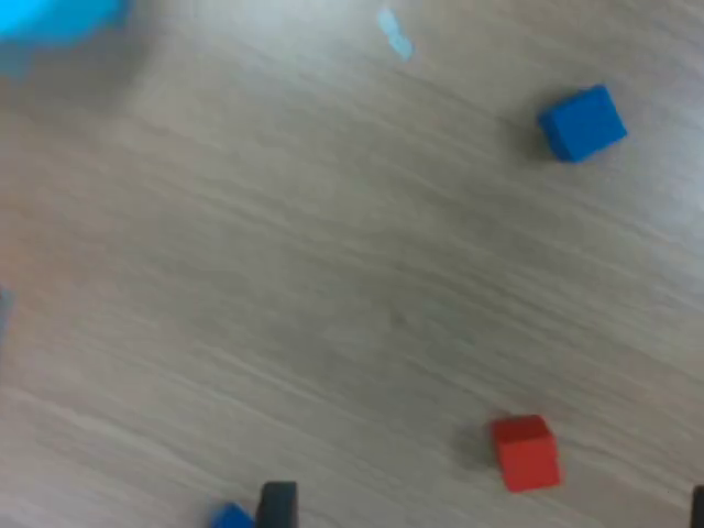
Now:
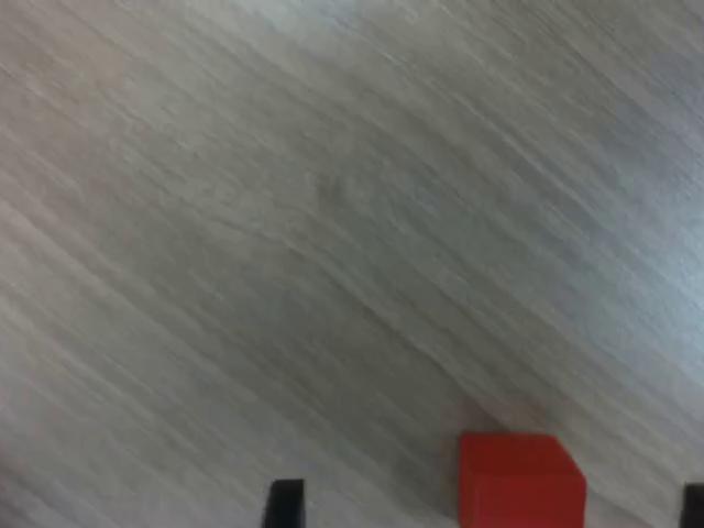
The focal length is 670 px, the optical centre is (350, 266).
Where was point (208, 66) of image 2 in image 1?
[321, 271]
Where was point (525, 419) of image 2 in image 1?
[520, 408]
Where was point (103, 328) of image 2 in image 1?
[296, 407]
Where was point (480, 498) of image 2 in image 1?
[501, 455]
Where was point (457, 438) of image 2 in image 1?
[487, 425]
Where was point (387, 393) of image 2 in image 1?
[446, 410]
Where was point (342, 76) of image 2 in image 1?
[388, 261]
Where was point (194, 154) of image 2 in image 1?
[323, 314]
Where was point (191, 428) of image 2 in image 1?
[350, 448]
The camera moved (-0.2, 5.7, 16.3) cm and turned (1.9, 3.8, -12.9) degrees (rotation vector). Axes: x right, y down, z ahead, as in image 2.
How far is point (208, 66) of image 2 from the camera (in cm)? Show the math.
Match in image 1: (321, 271)
Lens distortion: small
Without the rotation = (321, 271) rotated by (-1.9, -3.8, 12.9) degrees = (274, 281)
Shift in y = 281 - 66 = 215 px
Pixels from centre = 281 - 266 = 15 px
Depth = (focal length × move down - pixels from centre × move ahead) / shift = (670 × 5.7 - 15 × 16.3) / 215 = (3819 - 244.5) / 215 = 3574.5 / 215 = 16.6 cm
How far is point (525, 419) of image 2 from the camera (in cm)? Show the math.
Match in image 1: (520, 408)
Lens distortion: small
Without the rotation = (520, 408) rotated by (-1.9, -3.8, 12.9) degrees = (437, 459)
Shift in x = 437 - 525 = -88 px
Pixels from centre = 437 - 350 = 87 px
Depth = (focal length × move right - pixels from centre × move ahead) / shift = (670 × (-0.2) - 87 × 16.3) / (-88) = (-134 - 1418.1) / (-88) = -1552.1 / (-88) = 17.6 cm
